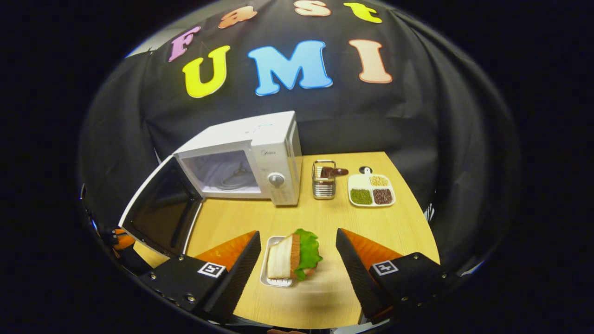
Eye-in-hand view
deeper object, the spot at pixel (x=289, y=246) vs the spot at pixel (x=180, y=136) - The spot at pixel (x=180, y=136)
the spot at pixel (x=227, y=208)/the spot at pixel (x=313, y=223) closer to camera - The spot at pixel (x=313, y=223)
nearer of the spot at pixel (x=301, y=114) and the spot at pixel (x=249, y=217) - The spot at pixel (x=249, y=217)
